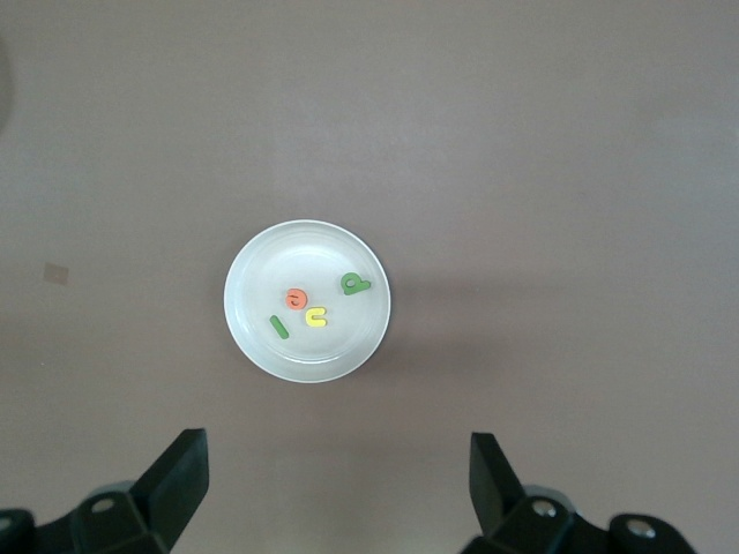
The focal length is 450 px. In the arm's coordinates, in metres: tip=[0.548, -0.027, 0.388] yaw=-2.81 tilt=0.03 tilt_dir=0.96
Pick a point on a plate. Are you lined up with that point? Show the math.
Plate: pixel (306, 293)
Going straight down, the gripper lands at: (369, 285)
Offset right in the picture ≈ -0.078 m
Offset up in the picture ≈ -0.010 m
Picture right, in the arm's axes = (cos(yaw), sin(yaw)) = (cos(-2.81), sin(-2.81)) = (-0.946, -0.326)
Picture up, in the arm's axes = (-sin(yaw), cos(yaw)) = (0.326, -0.946)
Move = offset right × picture right + offset up × picture up = -0.078 × (-0.946, -0.326) + (-0.010) × (0.326, -0.946) = (0.071, 0.035) m
Goal = tip + move = (0.548, -0.027) + (0.071, 0.035) = (0.619, 0.008) m
Length of the move = √(0.071² + 0.035²) = 0.079 m
Lined up (within 0.02 m)? 0.079 ≥ 0.02, so no
